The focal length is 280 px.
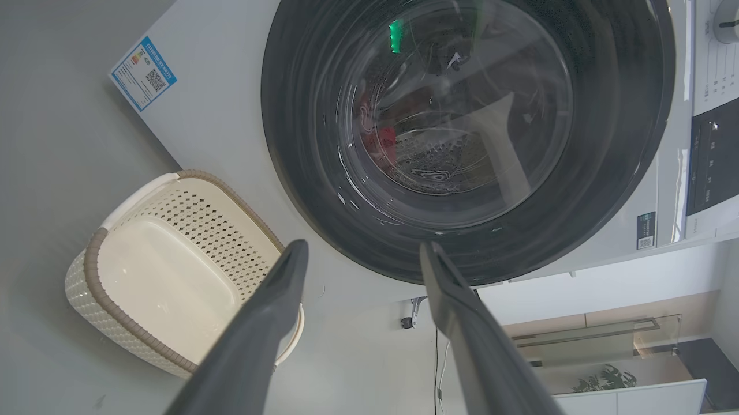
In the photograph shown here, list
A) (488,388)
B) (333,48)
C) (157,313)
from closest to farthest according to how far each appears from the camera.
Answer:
1. (488,388)
2. (333,48)
3. (157,313)

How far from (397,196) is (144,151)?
0.411 m

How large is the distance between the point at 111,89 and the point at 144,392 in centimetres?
43.3

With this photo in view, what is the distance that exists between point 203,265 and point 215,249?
0.131 feet

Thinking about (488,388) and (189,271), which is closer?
(488,388)

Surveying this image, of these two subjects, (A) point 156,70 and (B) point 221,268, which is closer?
(A) point 156,70

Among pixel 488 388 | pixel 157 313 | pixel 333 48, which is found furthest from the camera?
pixel 157 313

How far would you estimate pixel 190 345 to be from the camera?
0.419 meters

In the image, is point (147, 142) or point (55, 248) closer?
point (55, 248)

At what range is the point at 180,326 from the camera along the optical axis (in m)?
0.424

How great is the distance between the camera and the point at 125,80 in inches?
14.82

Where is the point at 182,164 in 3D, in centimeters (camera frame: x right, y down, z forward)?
(-29.9, -6.3, 44.2)

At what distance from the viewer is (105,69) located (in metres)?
0.379

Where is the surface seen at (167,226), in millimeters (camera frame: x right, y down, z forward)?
(-317, 35, 433)

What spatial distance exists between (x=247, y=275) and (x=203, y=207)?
14.0 cm

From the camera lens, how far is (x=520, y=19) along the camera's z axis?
0.285 meters

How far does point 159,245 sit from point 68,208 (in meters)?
0.120

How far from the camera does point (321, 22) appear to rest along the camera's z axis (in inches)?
11.81

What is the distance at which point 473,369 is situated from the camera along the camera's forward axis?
58 millimetres

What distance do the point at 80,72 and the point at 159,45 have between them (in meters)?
0.167

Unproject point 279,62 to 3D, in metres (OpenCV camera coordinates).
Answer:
(-0.103, -0.163, 0.318)

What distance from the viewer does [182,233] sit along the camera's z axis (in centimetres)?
44.5

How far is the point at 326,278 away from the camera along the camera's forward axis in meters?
0.525
